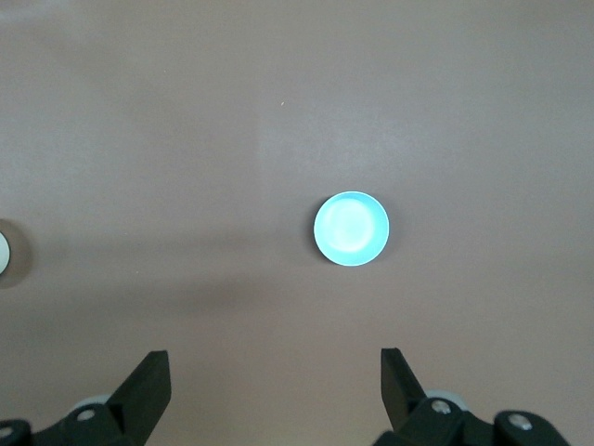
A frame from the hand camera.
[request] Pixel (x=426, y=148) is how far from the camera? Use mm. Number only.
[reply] 606
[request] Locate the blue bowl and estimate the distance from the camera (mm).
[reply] (x=352, y=229), 608 mm
